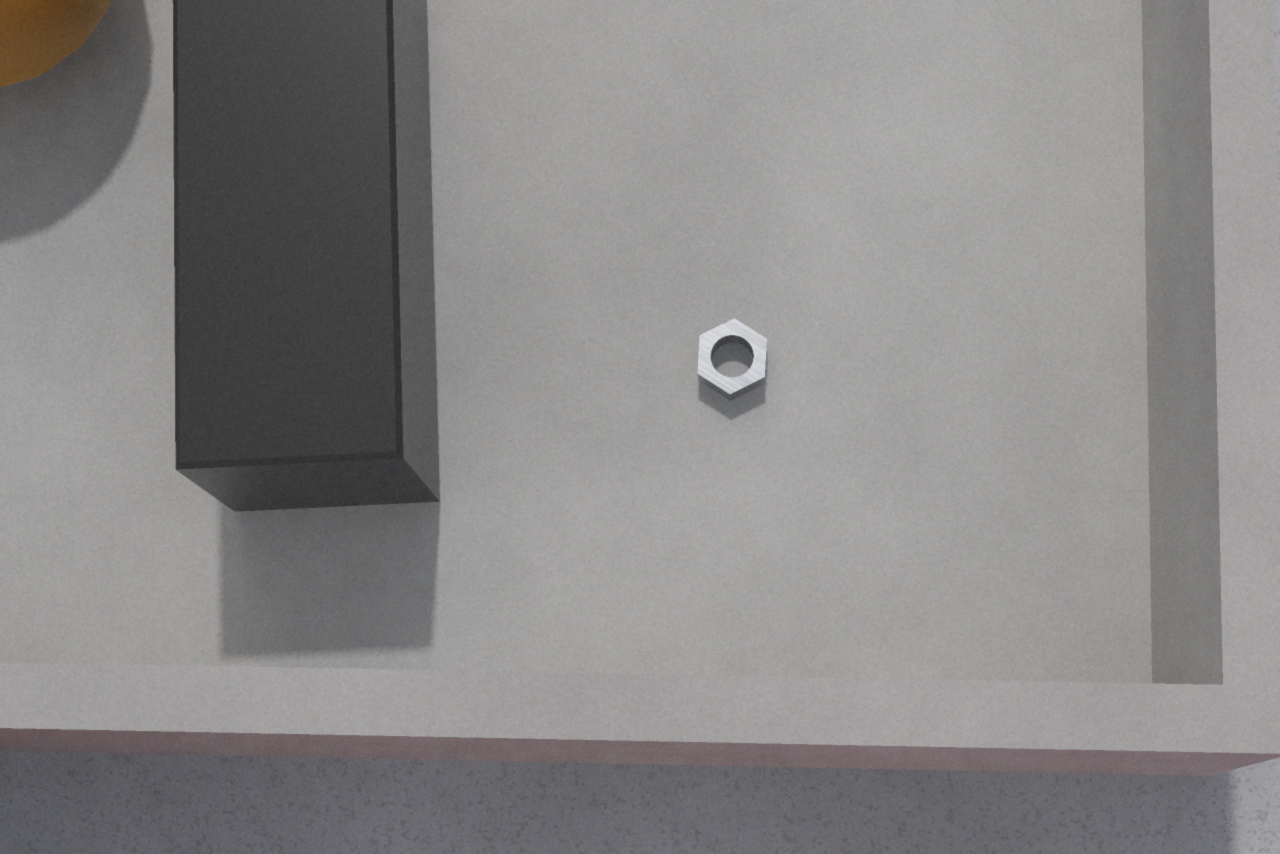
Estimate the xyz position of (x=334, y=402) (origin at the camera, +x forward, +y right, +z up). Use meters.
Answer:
(0.425, -0.053, 0.004)

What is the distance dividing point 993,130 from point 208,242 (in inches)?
6.10

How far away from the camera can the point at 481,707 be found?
392mm

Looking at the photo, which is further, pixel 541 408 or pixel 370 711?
pixel 541 408

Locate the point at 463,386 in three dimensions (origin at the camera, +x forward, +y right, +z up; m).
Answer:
(0.476, -0.034, 0.008)

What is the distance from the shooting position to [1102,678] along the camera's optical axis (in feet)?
1.508

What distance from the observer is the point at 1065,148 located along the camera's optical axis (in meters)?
0.479

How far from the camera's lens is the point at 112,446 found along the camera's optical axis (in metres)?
0.477

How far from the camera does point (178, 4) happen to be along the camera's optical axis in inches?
17.32

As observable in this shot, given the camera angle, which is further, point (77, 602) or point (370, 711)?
point (77, 602)

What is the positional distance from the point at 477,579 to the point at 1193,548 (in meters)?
0.136

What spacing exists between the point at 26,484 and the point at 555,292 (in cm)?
10.9

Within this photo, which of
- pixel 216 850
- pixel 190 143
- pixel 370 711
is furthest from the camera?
pixel 216 850

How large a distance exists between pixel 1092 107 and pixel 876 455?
81 mm

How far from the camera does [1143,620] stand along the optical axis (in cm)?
46.1

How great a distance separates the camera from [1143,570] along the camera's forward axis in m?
0.463

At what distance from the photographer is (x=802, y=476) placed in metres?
0.469
